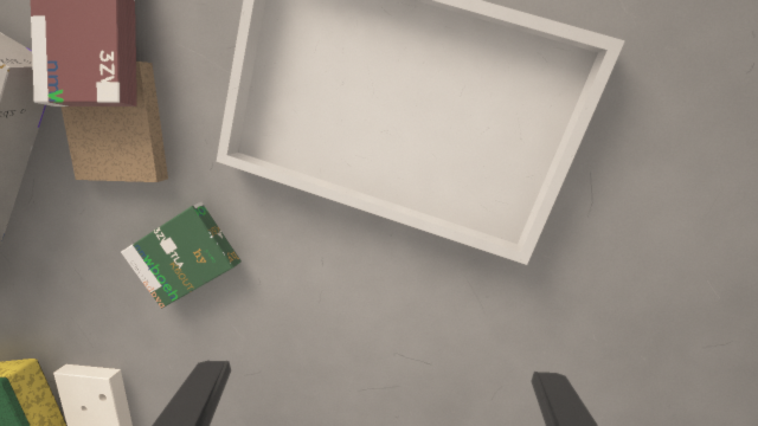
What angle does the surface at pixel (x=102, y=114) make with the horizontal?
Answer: 0 degrees
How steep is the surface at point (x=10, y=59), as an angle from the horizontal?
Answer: 89 degrees
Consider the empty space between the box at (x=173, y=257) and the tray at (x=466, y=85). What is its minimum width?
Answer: 33 millimetres
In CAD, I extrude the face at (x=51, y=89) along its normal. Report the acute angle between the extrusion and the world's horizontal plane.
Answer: 79 degrees
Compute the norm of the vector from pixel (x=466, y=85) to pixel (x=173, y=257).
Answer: 187 millimetres
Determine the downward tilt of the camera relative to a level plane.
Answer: 72 degrees
